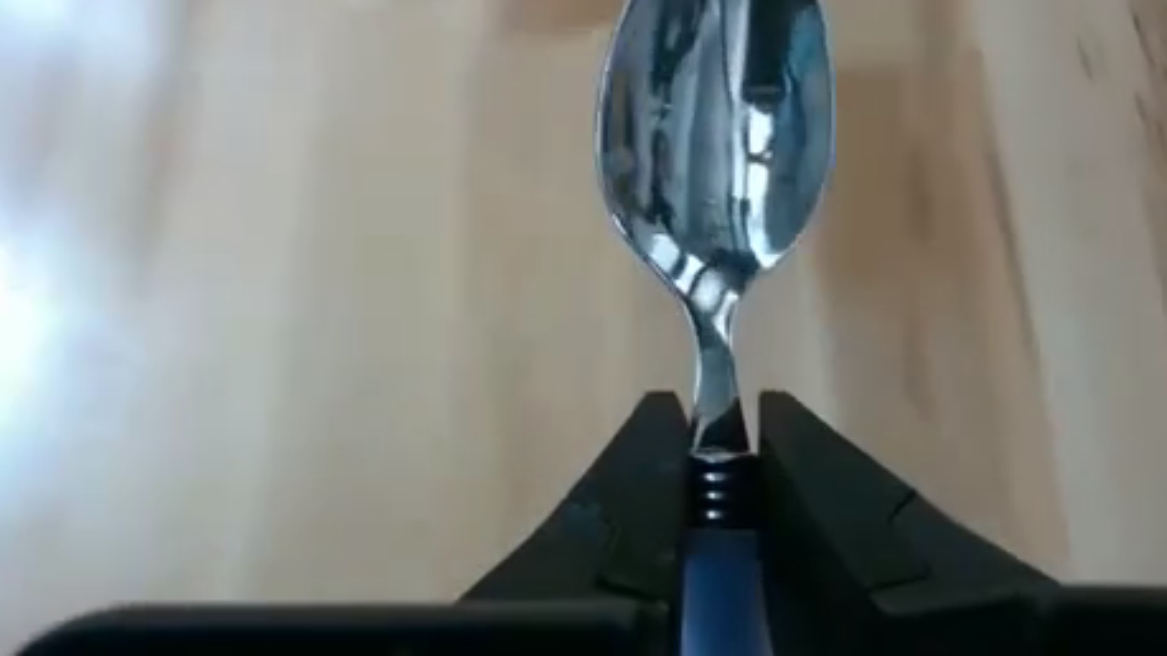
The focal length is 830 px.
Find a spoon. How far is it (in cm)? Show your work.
Pixel: (715, 85)
Edge pixels: (601, 185), (822, 185)
Apparent span = 822 − 601 = 221 px
Physical span ≈ 2.9 cm
Distance from the camera = focal length × physical span / apparent span = 830 × 2.9 / 221 = 10.9 cm
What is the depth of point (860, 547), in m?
0.065
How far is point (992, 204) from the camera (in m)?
0.186
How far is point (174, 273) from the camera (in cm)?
21.9
